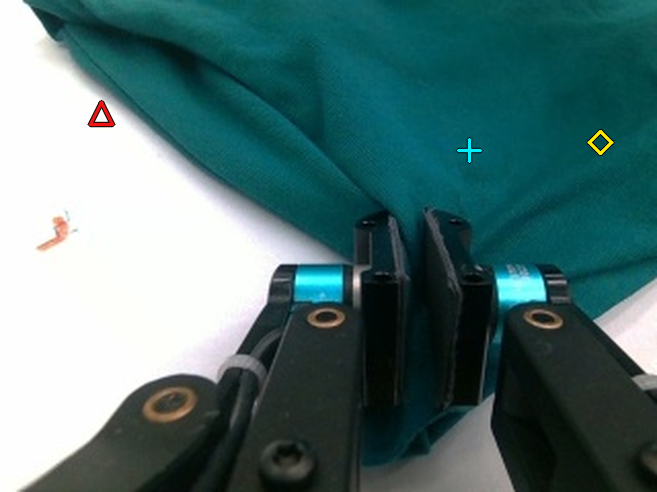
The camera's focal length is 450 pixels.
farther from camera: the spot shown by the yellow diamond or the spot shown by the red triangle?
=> I think the spot shown by the red triangle.
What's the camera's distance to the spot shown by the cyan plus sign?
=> Approximately 12.9 centimeters.
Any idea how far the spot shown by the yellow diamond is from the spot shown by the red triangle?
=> That's roughly 15.9 centimeters.
